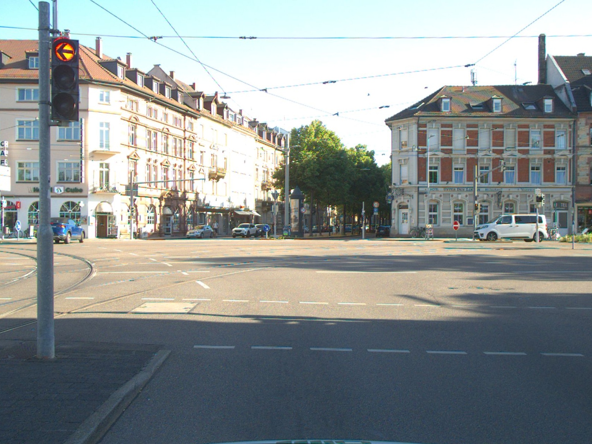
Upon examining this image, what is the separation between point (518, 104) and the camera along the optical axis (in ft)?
196

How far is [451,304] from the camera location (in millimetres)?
10861

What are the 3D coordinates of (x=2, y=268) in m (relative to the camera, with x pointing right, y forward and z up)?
(-8.52, 17.32, -1.28)

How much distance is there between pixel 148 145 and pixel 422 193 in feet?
97.4

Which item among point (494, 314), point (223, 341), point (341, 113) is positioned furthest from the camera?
point (341, 113)

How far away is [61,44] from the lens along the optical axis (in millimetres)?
6053

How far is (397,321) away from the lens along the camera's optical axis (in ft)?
29.5

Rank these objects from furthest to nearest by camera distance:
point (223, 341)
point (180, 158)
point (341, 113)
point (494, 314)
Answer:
point (180, 158) → point (341, 113) → point (494, 314) → point (223, 341)

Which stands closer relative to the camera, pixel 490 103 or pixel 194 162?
pixel 490 103

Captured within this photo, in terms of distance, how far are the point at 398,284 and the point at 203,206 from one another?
65802 millimetres

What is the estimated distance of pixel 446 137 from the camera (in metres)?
58.0

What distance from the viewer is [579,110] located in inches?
2297

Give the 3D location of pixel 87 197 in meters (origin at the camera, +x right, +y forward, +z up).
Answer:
(-19.93, 57.02, 2.19)

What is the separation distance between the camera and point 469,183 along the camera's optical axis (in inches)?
2283

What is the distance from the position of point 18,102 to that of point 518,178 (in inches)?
1916

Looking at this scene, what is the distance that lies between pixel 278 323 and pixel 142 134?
57.8 m

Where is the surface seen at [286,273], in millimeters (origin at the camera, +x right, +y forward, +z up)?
(-245, 15968, -1313)

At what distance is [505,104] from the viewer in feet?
196

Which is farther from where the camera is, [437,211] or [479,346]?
[437,211]

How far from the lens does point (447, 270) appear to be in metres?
17.7

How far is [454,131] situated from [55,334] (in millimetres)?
55713

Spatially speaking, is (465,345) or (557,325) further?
(557,325)

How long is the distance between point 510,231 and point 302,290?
108 feet
